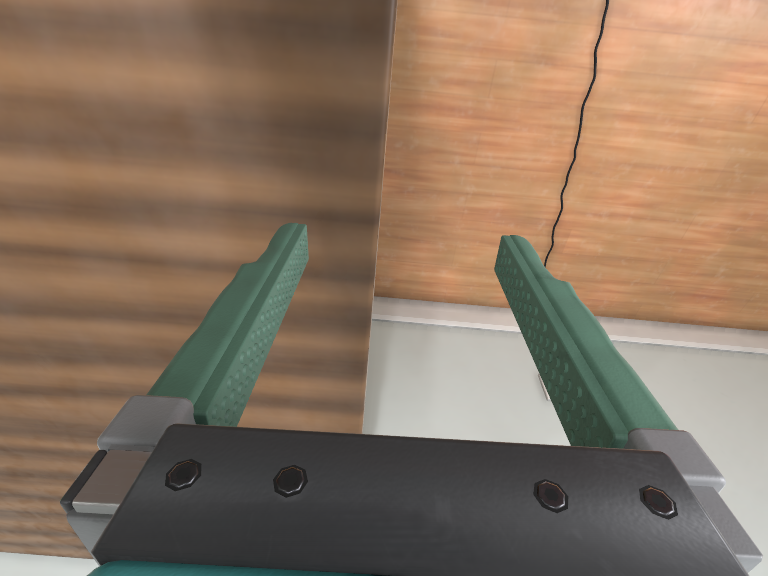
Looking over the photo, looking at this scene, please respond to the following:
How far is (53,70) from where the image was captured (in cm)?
19.9

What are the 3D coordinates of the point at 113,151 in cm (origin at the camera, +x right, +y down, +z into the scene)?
(-15.5, -7.8, 22.3)

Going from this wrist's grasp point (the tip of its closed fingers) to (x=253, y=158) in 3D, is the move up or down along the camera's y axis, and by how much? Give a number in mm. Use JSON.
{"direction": "up", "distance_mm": 56}

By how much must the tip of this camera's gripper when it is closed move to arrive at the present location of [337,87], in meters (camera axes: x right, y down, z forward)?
(-0.032, -0.085, 0.031)

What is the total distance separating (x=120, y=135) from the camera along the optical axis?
0.217 m

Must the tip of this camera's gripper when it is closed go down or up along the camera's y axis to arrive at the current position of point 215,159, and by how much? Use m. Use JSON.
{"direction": "up", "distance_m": 0.056}

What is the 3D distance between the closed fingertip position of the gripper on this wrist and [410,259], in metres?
0.968

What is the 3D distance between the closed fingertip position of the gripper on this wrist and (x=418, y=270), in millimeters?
990

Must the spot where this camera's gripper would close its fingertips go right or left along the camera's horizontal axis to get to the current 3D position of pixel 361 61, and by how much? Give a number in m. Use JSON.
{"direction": "left", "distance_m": 0.019}

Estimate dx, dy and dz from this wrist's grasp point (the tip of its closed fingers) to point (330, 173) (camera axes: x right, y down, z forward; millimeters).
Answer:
(-39, -49, 58)

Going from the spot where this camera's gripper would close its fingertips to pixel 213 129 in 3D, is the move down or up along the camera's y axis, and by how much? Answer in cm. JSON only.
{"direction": "up", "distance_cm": 6.9}

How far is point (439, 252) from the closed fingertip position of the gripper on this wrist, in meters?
0.961

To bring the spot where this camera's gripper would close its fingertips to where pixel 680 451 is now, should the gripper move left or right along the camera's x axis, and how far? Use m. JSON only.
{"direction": "right", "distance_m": 0.047}

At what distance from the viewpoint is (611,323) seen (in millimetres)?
1201

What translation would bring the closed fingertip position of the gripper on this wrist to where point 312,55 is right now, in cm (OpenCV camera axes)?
(-4.3, -9.6, 2.3)

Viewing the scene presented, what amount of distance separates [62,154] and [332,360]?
21.8cm

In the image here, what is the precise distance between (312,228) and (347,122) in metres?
0.069

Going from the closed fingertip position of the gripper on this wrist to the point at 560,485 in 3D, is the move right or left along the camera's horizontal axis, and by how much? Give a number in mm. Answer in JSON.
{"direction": "right", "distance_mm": 18}

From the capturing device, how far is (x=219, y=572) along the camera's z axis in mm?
45
